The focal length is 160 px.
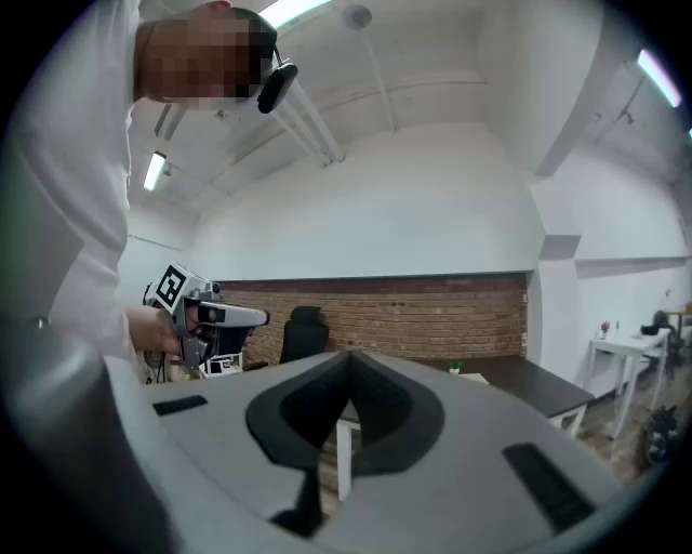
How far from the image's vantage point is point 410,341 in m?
1.224

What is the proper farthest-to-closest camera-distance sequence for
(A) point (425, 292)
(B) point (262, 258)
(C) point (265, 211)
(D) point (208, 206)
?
(D) point (208, 206) → (C) point (265, 211) → (B) point (262, 258) → (A) point (425, 292)

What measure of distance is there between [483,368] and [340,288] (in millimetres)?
1317

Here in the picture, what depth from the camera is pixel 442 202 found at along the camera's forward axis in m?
1.181

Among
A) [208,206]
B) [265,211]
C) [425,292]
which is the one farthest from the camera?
[208,206]

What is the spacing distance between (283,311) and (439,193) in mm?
1952

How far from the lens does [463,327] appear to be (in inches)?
42.94

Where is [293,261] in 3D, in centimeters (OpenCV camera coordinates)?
(-59.0, -12.6, 164.3)

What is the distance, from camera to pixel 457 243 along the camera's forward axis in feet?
3.582

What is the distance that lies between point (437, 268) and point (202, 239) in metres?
4.312

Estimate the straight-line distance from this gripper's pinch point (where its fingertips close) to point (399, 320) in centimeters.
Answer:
129.8

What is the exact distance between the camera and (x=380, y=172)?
1.455 metres

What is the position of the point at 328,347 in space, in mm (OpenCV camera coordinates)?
(-212, 712, 1473)

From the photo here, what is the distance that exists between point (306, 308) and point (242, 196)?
2425mm

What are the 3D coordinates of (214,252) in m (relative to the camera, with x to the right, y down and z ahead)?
(-2.454, -0.375, 2.447)

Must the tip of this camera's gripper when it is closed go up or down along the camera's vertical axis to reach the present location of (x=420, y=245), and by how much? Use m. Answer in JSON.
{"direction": "up", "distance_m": 0.273}

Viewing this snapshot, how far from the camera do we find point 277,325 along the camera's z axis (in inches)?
69.19

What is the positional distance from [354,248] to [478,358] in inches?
53.62

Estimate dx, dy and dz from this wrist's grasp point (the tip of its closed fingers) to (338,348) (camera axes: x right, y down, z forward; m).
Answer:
(-0.098, 0.649, 1.327)

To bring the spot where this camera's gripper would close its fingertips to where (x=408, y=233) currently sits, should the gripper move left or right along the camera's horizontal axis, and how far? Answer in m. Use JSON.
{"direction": "right", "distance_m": 0.472}

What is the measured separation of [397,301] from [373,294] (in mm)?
213

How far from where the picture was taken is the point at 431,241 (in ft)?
3.840

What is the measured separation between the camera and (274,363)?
1686mm

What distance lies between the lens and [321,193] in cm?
168.2

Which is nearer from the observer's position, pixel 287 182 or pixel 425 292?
pixel 425 292

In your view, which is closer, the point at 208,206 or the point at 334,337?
the point at 334,337

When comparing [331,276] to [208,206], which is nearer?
[331,276]
